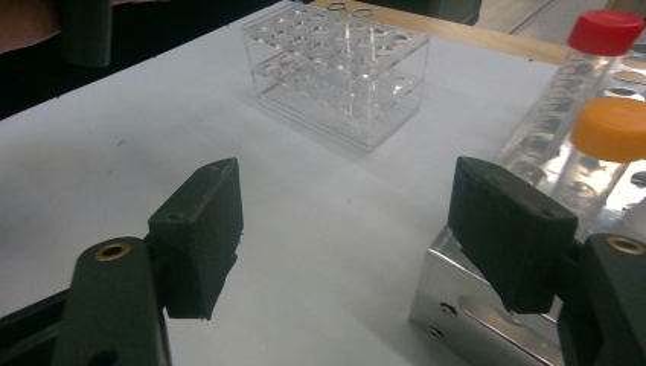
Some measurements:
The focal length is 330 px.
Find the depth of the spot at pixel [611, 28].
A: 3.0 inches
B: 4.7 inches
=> B: 4.7 inches
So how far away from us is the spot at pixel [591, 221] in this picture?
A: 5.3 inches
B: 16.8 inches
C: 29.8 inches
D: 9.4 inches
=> A: 5.3 inches
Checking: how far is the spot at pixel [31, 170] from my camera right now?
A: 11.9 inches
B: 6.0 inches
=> A: 11.9 inches
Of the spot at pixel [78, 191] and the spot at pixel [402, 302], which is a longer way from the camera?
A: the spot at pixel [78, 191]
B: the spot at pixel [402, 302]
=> A: the spot at pixel [78, 191]
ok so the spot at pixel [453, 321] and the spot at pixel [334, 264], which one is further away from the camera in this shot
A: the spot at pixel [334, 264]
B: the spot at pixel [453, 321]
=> A: the spot at pixel [334, 264]
